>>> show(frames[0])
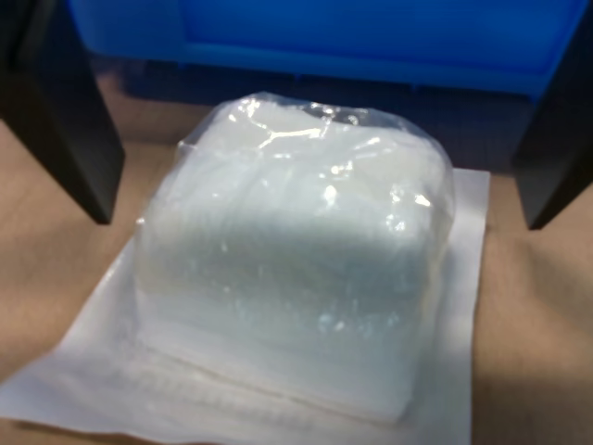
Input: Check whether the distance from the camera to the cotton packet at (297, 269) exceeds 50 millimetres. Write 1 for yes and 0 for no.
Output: 1
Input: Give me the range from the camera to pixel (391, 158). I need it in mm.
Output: 101
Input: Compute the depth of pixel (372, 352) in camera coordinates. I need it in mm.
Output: 86
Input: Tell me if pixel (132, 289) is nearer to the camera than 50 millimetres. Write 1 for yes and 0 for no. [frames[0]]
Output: 0
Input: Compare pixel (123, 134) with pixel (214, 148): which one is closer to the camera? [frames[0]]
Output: pixel (214, 148)
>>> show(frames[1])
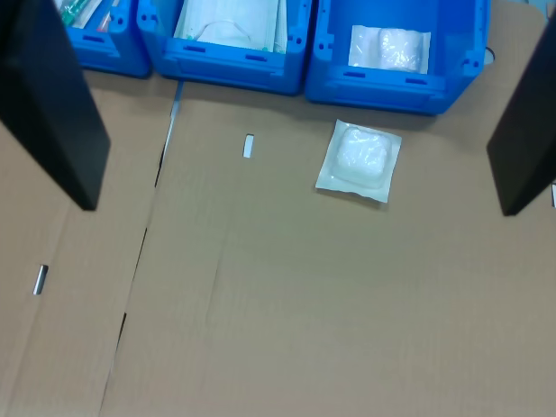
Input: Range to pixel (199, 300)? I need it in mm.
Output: 511
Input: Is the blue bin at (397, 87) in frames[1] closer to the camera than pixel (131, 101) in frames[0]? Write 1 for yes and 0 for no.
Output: 0
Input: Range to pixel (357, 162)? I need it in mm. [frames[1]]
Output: 541
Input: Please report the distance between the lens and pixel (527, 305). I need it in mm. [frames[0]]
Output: 117
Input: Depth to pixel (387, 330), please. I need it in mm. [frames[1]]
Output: 511
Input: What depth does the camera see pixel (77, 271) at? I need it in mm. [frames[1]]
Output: 515
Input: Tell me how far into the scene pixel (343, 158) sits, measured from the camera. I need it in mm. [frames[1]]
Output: 542
